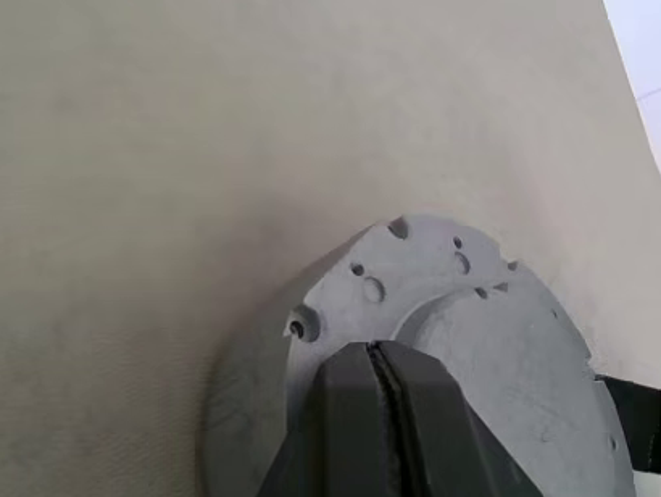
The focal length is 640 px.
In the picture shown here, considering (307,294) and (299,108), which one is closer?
(307,294)

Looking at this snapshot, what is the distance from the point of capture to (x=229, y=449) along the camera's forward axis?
0.102 metres

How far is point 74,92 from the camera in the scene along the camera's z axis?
0.385 feet

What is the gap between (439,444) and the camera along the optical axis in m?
0.066

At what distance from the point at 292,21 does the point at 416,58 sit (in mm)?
70

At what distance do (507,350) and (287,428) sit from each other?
58 mm

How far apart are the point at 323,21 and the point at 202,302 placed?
0.107 m

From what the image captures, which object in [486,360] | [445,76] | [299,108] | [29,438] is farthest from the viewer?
[445,76]

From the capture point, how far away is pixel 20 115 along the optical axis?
4.21 inches

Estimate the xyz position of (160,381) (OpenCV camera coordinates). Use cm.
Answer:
(-3.0, 2.3, 10.8)

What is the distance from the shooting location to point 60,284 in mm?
101

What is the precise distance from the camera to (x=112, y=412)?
0.326ft

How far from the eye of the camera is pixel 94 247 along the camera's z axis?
0.108 m

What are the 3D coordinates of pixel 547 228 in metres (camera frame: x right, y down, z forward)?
(0.094, -0.008, 0.282)

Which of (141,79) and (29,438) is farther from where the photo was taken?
(141,79)

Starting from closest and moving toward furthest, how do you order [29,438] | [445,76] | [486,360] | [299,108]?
[29,438] → [486,360] → [299,108] → [445,76]

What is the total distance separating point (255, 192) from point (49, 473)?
0.251 feet

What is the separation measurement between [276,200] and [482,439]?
92 mm

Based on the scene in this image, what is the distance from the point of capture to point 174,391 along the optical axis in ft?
0.358

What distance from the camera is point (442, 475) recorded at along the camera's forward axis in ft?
0.206

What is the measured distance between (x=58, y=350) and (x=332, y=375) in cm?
4.6

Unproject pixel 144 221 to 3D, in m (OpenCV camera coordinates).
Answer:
(-0.035, -0.005, 0.118)

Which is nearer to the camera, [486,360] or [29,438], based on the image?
[29,438]
